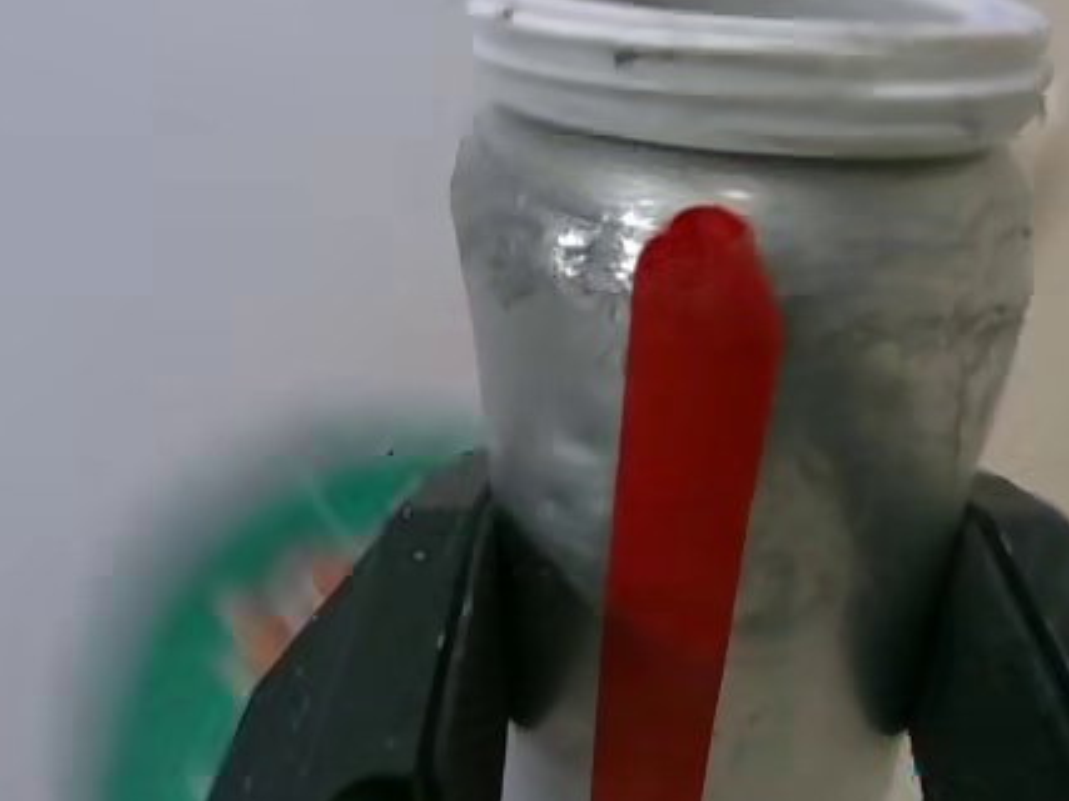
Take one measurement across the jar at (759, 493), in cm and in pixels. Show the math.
Real size ≈ 3.6 cm
Edges: (492, 471), (961, 510)
Size in pixels = √((961 - 492)² + (510 - 471)²) = 471 px
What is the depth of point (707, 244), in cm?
6.0
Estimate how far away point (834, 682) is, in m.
0.077
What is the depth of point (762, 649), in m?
0.072
